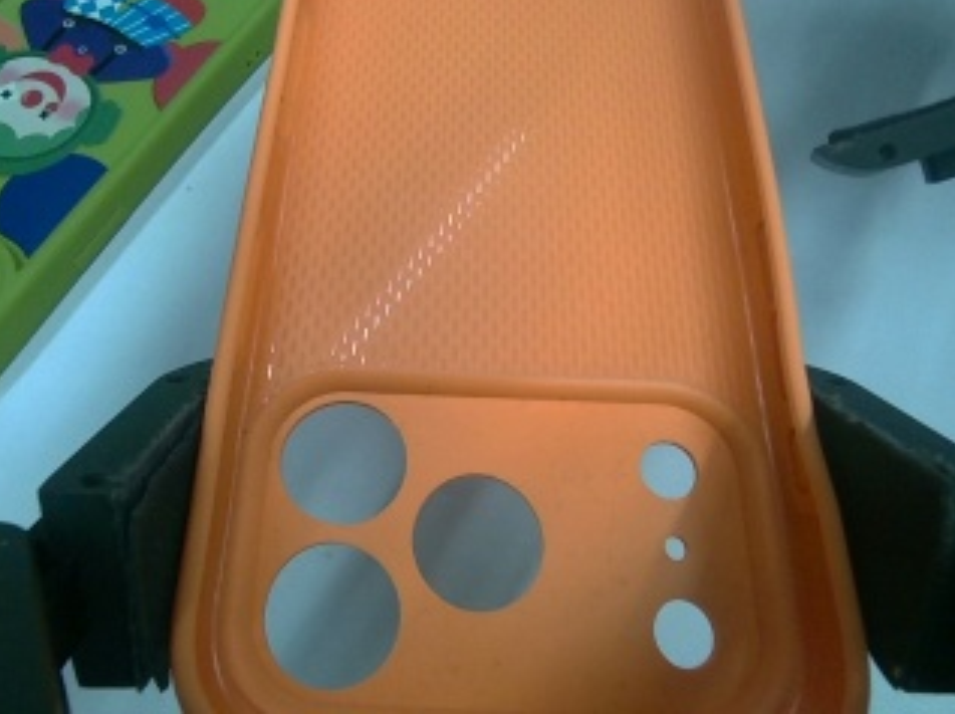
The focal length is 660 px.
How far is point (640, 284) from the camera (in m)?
0.086
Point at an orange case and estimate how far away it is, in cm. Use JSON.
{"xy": [513, 275], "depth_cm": 8.6}
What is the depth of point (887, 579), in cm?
6.5
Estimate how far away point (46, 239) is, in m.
0.158
